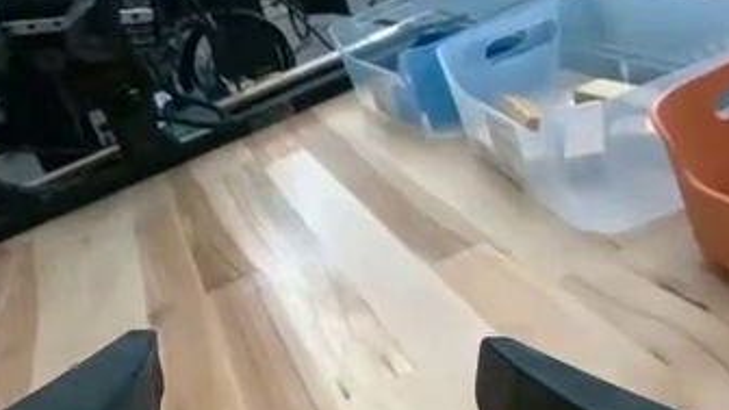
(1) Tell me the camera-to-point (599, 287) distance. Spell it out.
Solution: fifteen inches
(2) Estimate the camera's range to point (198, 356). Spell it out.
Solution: sixteen inches
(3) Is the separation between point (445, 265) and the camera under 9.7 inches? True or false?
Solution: false
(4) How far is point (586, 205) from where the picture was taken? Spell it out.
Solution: sixteen inches
